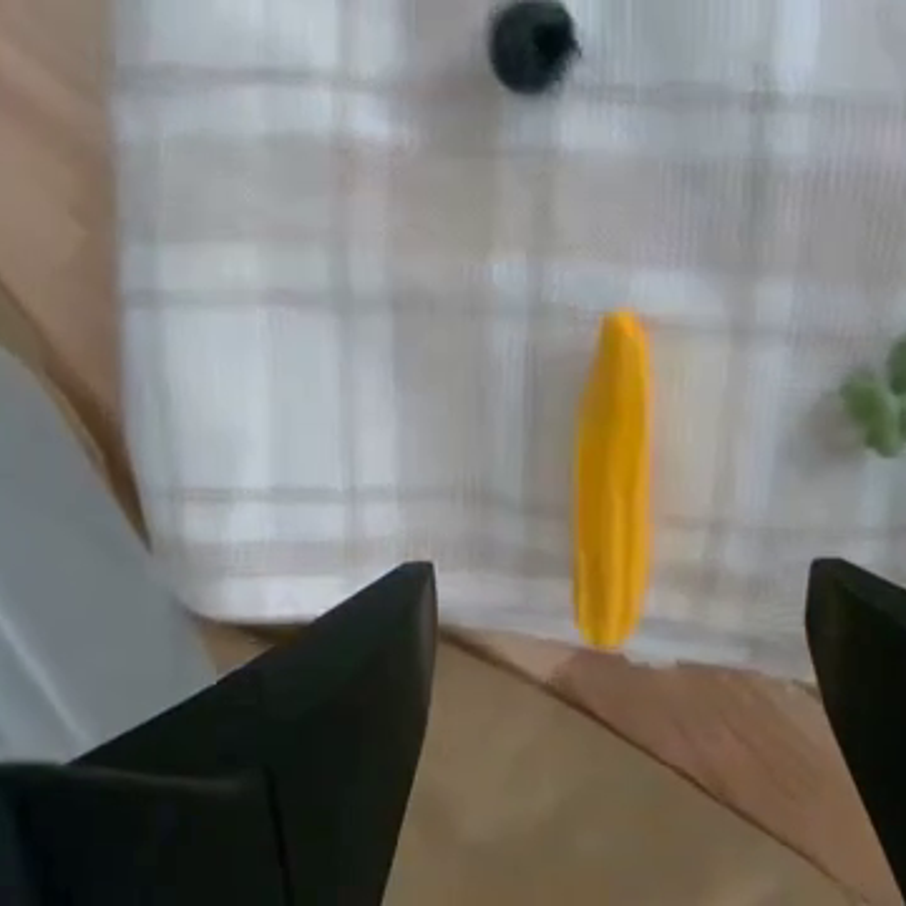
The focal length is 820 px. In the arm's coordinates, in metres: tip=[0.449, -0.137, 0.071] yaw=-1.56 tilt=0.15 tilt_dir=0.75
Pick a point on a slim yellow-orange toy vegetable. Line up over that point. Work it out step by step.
Slim yellow-orange toy vegetable: at (610, 479)
Spot straight below the gripper: (636, 498)
Error right in the image ≈ -0.005 m
Error up in the image ≈ 0.004 m
Image right, in the arm's axes = (cos(yaw), sin(yaw)) = (cos(-1.56), sin(-1.56)) = (0.011, -1.000)
Image up, in the arm's axes = (-sin(yaw), cos(yaw)) = (1.000, 0.011)
Move = error right · image right + error up · image up = -0.005 · (0.011, -1.000) + 0.004 · (1.000, 0.011) = (0.004, 0.005) m
Target = tip + move = (0.449, -0.137) + (0.004, 0.005) = (0.453, -0.132) m
Distance to move = √(0.004² + 0.005²) = 0.006 m
Lined up before moving (within 0.02 m)? 0.006 < 0.02, so yes
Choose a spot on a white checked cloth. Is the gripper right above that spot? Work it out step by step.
White checked cloth: at (869, 227)
Spot straight below the gripper: (636, 498)
Error right in the image ≈ 0.041 m
Error up in the image ≈ 0.049 m
Image right, in the arm's axes = (cos(yaw), sin(yaw)) = (cos(-1.56), sin(-1.56)) = (0.011, -1.000)
Image up, in the arm's axes = (-sin(yaw), cos(yaw)) = (1.000, 0.011)
Move = error right · image right + error up · image up = 0.041 · (0.011, -1.000) + 0.049 · (1.000, 0.011) = (0.049, -0.040) m
Target = tip + move = (0.449, -0.137) + (0.049, -0.040) = (0.498, -0.177) m
Distance to move = √(0.049² + (-0.040)²) = 0.063 m
Lined up (within 0.02 m)? 0.063 ≥ 0.02, so no
